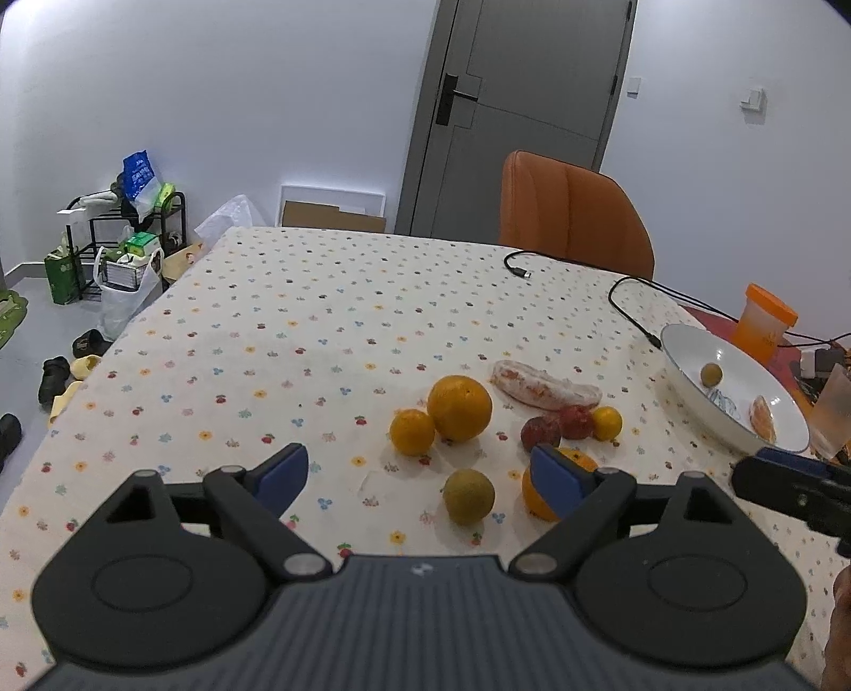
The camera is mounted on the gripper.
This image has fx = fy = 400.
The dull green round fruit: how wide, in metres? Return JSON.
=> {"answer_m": 0.027}
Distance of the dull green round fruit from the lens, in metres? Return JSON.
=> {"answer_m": 0.181}
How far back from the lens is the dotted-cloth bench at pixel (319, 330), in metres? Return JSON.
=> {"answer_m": 0.310}
